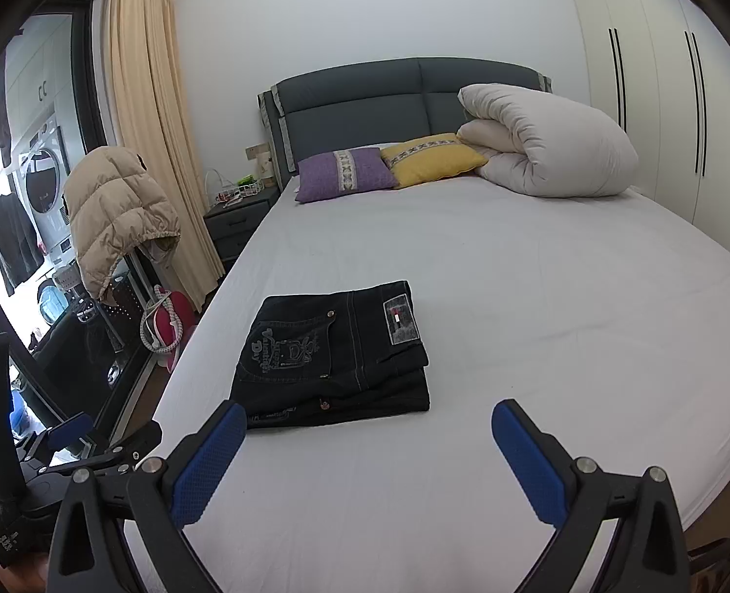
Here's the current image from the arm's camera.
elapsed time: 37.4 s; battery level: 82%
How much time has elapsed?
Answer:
37.4 seconds.
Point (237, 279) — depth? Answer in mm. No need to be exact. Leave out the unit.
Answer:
687
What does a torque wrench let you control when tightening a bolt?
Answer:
How much torque is applied.
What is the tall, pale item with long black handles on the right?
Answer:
A wardrobe.
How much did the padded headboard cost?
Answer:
I can't tell its price from the photo.
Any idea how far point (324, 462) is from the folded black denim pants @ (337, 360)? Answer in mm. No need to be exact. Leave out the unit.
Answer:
135
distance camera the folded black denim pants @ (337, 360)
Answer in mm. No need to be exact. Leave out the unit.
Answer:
378
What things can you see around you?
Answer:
I can see a bed with pillows, a rolled-up quilt, folded dark denim clothing, a puffy jacket, a curtain, a nightstand and wardrobes.
